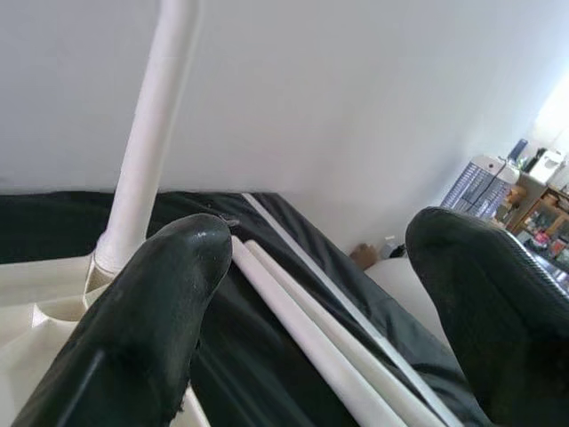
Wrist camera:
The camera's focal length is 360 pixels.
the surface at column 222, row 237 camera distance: 0.094m
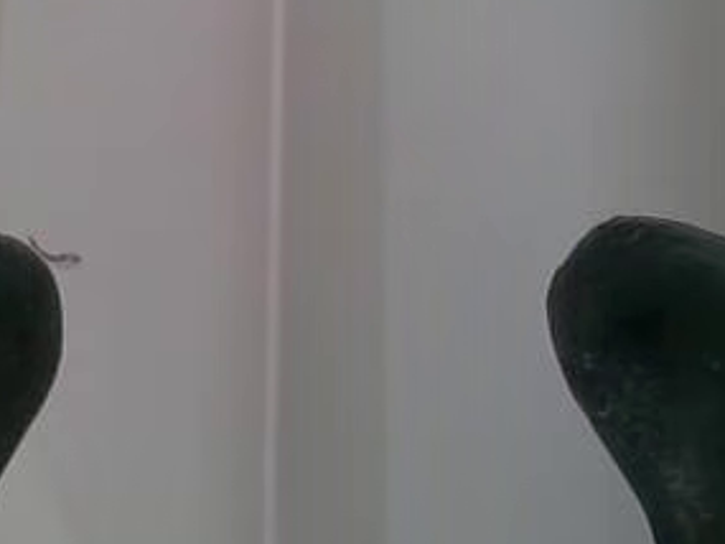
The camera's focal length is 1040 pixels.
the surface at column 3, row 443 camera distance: 0.090m
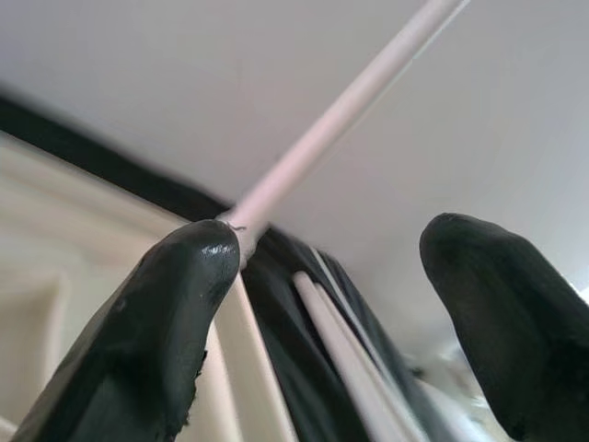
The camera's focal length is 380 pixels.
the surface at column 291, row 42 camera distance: 0.436m
